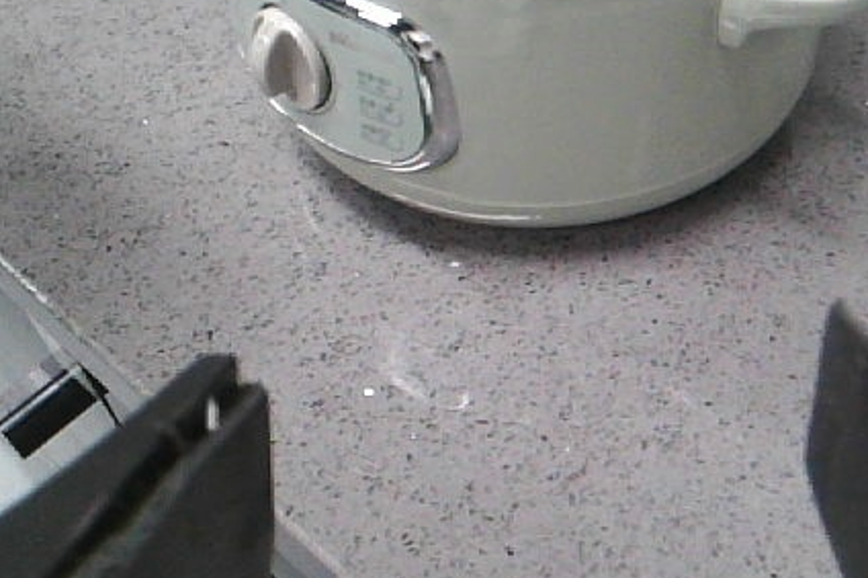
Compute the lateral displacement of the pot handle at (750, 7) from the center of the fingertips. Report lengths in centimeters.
7.1 cm to the right, roughly.
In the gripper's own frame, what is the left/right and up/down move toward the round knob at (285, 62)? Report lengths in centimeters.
You'd move 8.6 cm to the left and 2.8 cm down.
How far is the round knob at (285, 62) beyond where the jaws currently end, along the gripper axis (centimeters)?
Estimated 24.6 cm.
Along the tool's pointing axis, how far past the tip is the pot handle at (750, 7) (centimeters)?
The pot handle at (750, 7) is 22.0 cm ahead.
